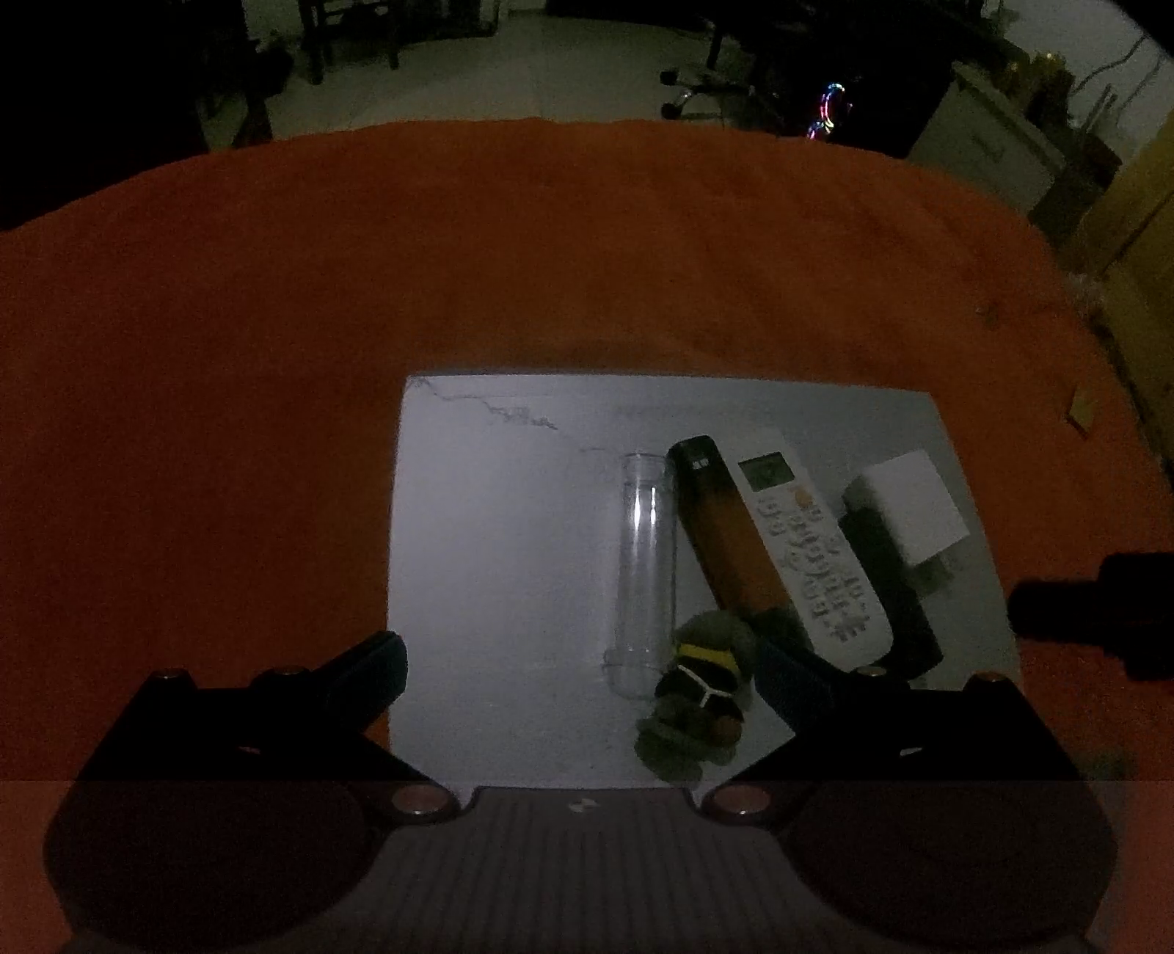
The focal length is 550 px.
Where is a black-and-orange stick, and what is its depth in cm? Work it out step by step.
Location: (723, 532)
Edge pixels: (700, 566), (761, 537)
Size in pixels = √((761 - 700)² + (566 - 537)²) = 68 px
Physical size ≈ 3.2 cm
Distance from the camera = focal length · physical size / size in pixels = 550 · 3.2 / 68 = 25.9 cm
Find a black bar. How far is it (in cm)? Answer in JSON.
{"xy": [892, 586], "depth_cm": 24.4}
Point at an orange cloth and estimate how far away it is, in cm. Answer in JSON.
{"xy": [513, 257], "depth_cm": 38.2}
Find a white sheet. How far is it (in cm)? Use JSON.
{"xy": [507, 514], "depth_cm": 26.3}
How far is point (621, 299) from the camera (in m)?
0.372
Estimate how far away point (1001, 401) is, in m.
0.382
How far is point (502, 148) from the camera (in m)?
0.452
